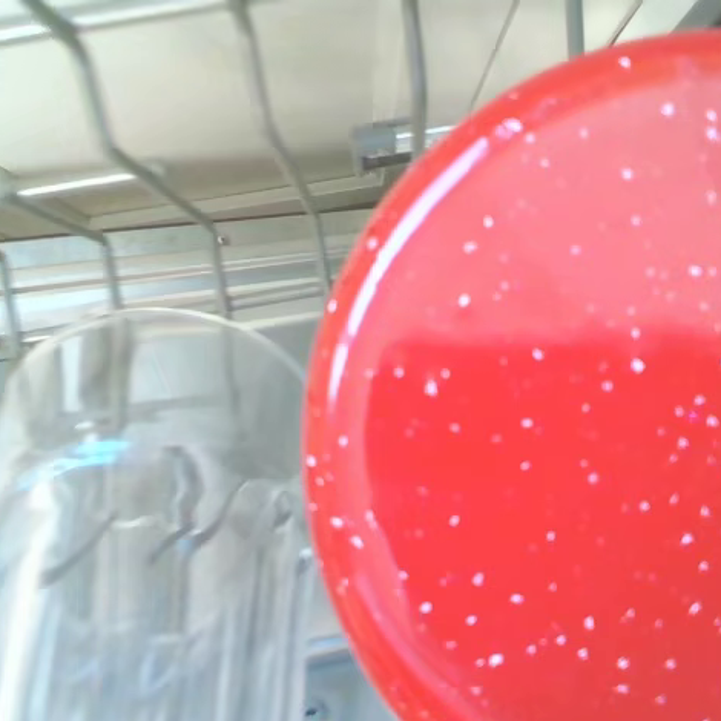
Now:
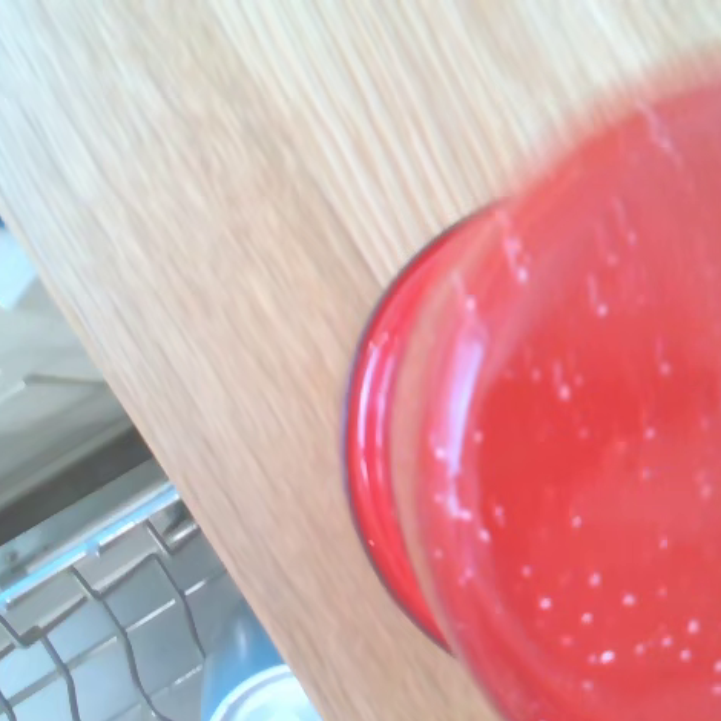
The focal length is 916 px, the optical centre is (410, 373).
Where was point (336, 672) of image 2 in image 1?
out of view
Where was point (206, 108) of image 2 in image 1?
out of view
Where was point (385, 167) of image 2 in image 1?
out of view
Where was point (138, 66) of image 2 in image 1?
out of view
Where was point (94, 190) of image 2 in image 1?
out of view
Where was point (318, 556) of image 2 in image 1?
out of view
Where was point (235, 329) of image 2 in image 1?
out of view
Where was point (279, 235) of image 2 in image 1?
out of view
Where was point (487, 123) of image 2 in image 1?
out of view
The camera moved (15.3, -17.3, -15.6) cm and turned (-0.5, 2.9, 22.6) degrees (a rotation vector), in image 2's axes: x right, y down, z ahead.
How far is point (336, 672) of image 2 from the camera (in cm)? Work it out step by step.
Match in image 1: out of view, so can't triangulate
Depth ≈ 16.7 cm
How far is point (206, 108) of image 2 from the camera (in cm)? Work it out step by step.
Match in image 1: out of view, so can't triangulate
Depth ≈ 16.6 cm
